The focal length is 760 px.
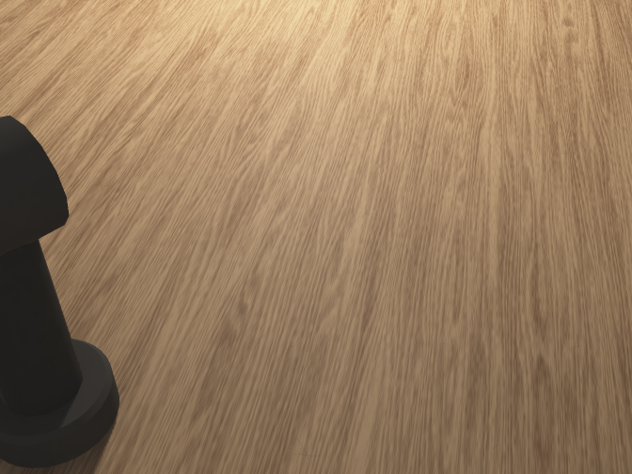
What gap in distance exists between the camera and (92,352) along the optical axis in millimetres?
565

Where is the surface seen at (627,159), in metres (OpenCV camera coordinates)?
(0.326, -0.081, 0.803)

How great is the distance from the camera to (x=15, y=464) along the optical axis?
52.6 centimetres

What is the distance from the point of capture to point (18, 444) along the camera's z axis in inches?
20.02

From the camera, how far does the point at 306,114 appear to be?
0.888m

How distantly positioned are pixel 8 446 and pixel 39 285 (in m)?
0.124

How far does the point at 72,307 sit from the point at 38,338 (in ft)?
0.564

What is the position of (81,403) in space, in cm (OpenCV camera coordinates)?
(-16.3, 11.6, 52.9)

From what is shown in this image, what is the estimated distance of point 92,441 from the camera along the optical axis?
53.5 cm

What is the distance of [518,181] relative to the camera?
778mm

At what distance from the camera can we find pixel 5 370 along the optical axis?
1.612ft

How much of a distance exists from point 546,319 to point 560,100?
367mm

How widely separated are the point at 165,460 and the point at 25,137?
24.3 cm

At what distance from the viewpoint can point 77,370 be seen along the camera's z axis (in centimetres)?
53.4

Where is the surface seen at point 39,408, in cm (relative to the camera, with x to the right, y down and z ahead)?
(-18.8, 11.6, 51.7)

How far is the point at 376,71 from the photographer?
3.161 feet
